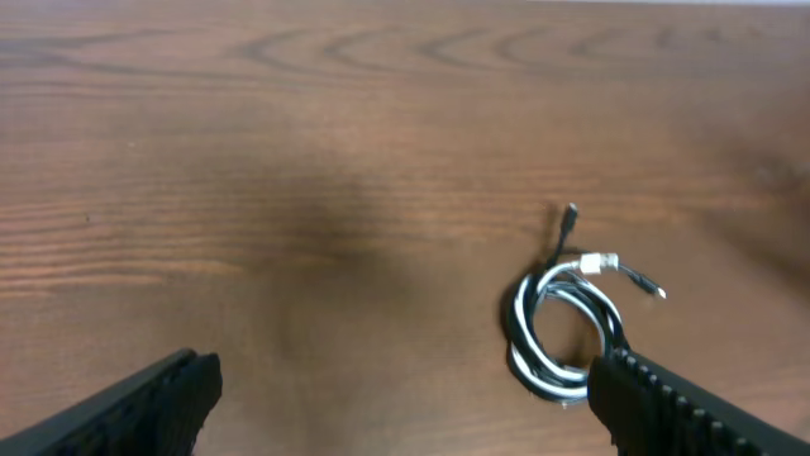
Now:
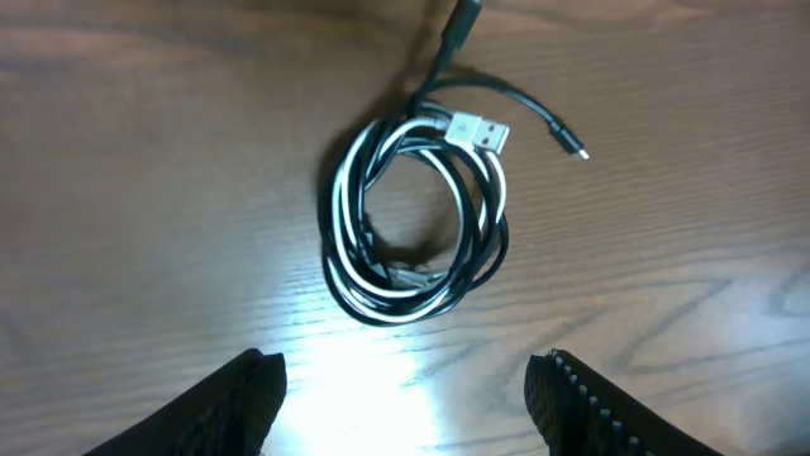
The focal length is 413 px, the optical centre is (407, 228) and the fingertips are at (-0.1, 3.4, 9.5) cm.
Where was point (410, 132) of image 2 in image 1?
[555, 276]
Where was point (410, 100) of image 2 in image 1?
[548, 262]
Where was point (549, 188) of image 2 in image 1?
[647, 319]
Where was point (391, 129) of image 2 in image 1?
[543, 274]
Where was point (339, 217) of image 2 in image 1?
[524, 321]
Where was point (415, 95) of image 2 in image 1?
[551, 261]
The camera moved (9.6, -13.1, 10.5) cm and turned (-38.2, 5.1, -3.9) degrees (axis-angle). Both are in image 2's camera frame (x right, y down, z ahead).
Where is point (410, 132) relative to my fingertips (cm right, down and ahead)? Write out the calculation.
Same point in image 1: (555, 276)
Lens distortion: small
Without the rotation = (555, 276) rotated by (38.2, -5.1, 3.9) degrees = (539, -11)
Parallax in y = -11 - 132 = -143 px
Pixels from centre = -11 - 228 = -239 px
Depth = (focal length * move down - pixels from centre * move ahead) / parallax = (413 * (-13.1) - (-239) * 10.5) / (-143) = (-5410.3 - (-2509.5)) / (-143) = -2900.8 / (-143) = 20.3 cm
Right of the camera = (x - centre x) * depth / focal length = (410 - 407) * 20.3 / 413 = 0.1 cm
Down from the camera = (y - centre y) * depth / focal length = (132 - 228) * 20.3 / 413 = -4.7 cm
Offset = (right, down, depth) - fingertips = (0.1, -4.7, 20.3) - (-0.1, 3.4, 9.5) = (0.2, -8.1, 10.8) cm
Would the fingertips close on that exact spot? no
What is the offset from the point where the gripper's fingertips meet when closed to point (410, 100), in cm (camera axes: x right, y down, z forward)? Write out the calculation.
Same point in image 1: (548, 262)
Lens distortion: small
Without the rotation = (548, 262) rotated by (38.2, -5.1, 3.9) degrees = (536, -31)
Parallax in y = -31 - 100 = -131 px
Pixels from centre = -31 - 228 = -259 px
Depth = (focal length * move down - pixels from centre * move ahead) / parallax = (413 * (-13.1) - (-259) * 10.5) / (-131) = (-5410.3 - (-2719.5)) / (-131) = -2690.8 / (-131) = 20.5 cm
Right of the camera = (x - centre x) * depth / focal length = (410 - 407) * 20.5 / 413 = 0.1 cm
Down from the camera = (y - centre y) * depth / focal length = (100 - 228) * 20.5 / 413 = -6.4 cm
Offset = (right, down, depth) - fingertips = (0.1, -6.4, 20.5) - (-0.1, 3.4, 9.5) = (0.2, -9.8, 11.0) cm
Would the fingertips close on that exact spot? no
